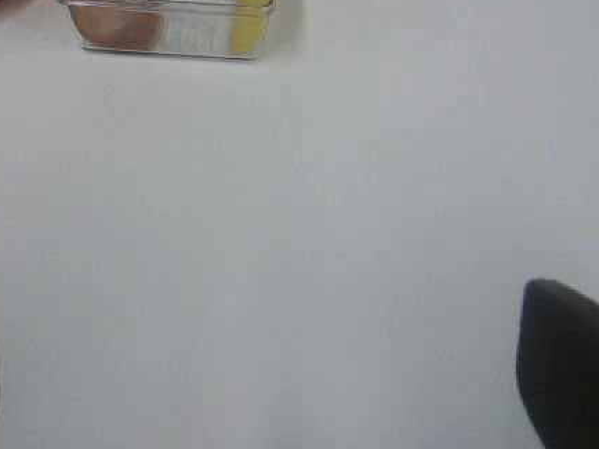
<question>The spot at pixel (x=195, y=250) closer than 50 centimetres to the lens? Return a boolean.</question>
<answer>true</answer>
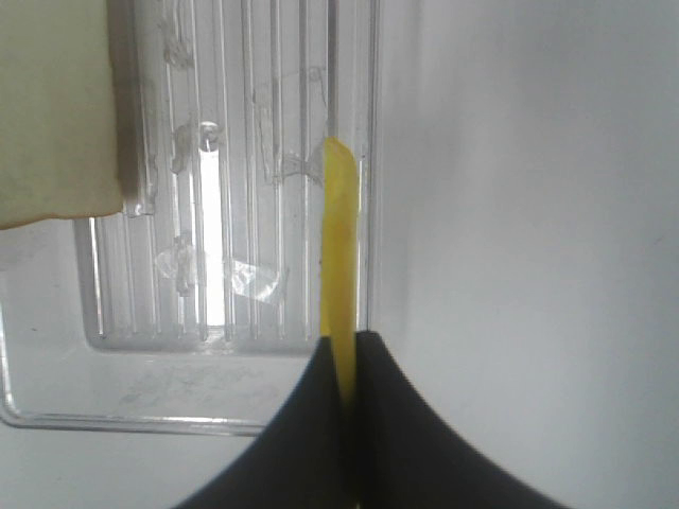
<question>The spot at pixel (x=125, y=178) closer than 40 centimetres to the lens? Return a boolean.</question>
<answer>true</answer>
